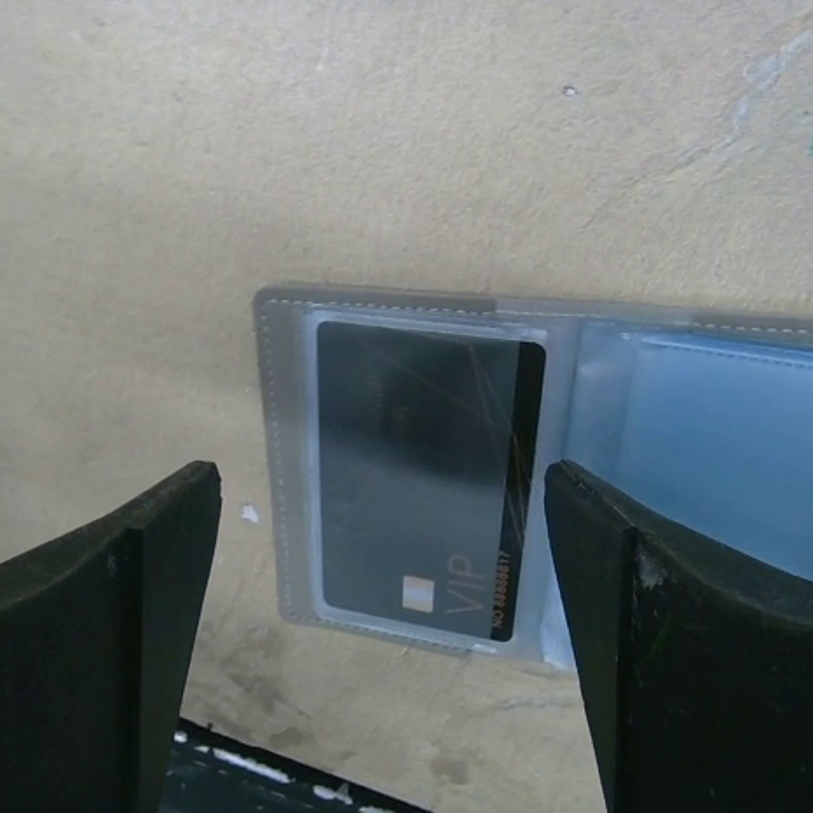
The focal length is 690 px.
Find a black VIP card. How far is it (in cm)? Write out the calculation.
Position in the image: (419, 473)
Edge pixels: (317, 469), (527, 493)
Apparent span = √((527 - 317)² + (493 - 469)²) = 211 px
True span ≈ 5.4 cm
Depth = focal length × true span / apparent span = 690 × 5.4 / 211 = 17.7 cm
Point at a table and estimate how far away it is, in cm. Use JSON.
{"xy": [61, 220], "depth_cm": 18.1}
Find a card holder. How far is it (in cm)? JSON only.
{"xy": [751, 438], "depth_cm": 14.5}
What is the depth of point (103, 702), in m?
0.089
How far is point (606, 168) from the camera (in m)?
0.144
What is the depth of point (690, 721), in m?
0.080
